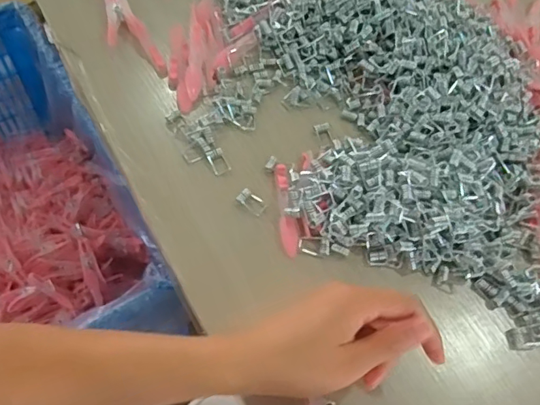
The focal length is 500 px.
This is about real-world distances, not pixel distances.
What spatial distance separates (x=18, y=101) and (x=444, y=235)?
1.066 meters

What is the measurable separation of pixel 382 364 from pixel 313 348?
0.155 feet

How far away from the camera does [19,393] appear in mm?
305

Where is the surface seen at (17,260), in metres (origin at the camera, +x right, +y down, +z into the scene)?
(-0.406, 0.093, 0.790)

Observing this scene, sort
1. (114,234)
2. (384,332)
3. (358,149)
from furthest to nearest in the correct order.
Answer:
(114,234), (358,149), (384,332)

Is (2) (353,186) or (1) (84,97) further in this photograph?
(1) (84,97)

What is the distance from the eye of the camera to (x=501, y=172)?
420 millimetres

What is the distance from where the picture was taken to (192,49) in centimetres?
46.1

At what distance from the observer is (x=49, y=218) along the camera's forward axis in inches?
33.09

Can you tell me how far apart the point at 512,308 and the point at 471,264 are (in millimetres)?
43

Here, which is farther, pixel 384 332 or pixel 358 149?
pixel 358 149

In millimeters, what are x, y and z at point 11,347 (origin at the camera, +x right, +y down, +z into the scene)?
(-161, 91, 306)

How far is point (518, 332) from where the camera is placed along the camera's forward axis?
1.192 ft

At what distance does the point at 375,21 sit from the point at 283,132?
0.137 meters

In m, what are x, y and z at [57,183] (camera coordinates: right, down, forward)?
(-0.403, -0.037, 0.935)

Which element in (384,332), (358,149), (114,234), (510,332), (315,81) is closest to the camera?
(384,332)

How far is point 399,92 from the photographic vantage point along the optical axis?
0.442 metres

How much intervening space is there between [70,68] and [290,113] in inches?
8.25

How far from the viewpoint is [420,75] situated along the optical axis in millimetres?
441

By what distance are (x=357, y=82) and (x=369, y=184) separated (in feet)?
0.406

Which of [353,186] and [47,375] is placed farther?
[353,186]

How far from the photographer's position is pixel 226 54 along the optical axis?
46.7 cm

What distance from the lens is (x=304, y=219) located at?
38.7cm
